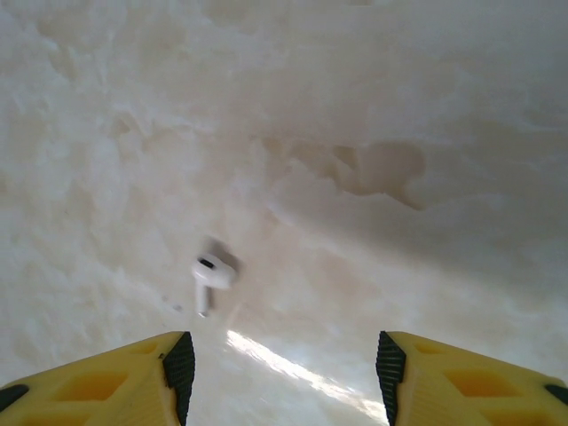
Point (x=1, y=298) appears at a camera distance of 24 centimeters.
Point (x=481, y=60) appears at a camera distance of 14 centimeters.
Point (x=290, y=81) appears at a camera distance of 17 centimeters.
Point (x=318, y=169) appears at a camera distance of 16 centimeters.
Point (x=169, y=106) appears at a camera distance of 19 centimeters.
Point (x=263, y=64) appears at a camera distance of 17 centimeters.
